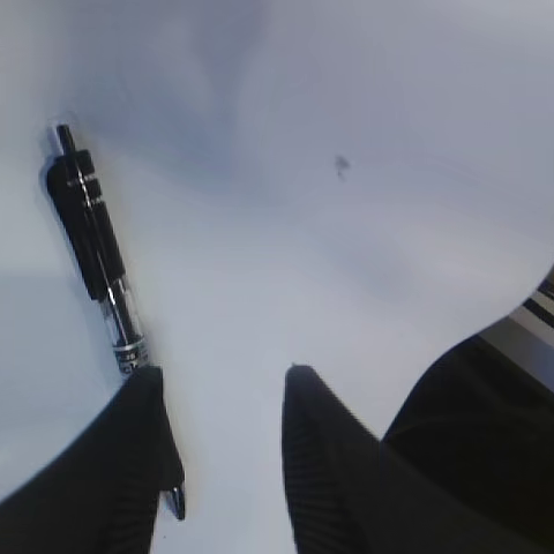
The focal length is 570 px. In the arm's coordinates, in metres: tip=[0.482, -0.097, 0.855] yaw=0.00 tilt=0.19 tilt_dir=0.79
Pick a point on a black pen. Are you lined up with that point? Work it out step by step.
Black pen: at (98, 249)
Where the gripper would land: (190, 290)
Offset right in the image ≈ -0.031 m
Offset up in the image ≈ 0.017 m
Image right, in the arm's axes = (cos(yaw), sin(yaw)) = (cos(0.00), sin(0.00)) = (1.000, 0.000)
Image up, in the arm's axes = (-sin(yaw), cos(yaw)) = (0.000, 1.000)
Move = offset right × image right + offset up × image up = -0.031 × (1.000, 0.000) + 0.017 × (0.000, 1.000) = (-0.031, 0.017) m
Target = tip + move = (0.482, -0.097) + (-0.031, 0.017) = (0.451, -0.080) m
Distance to move = √((-0.031)² + 0.017²) = 0.035 m
Lined up (within 0.02 m)? 0.035 ≥ 0.02, so no
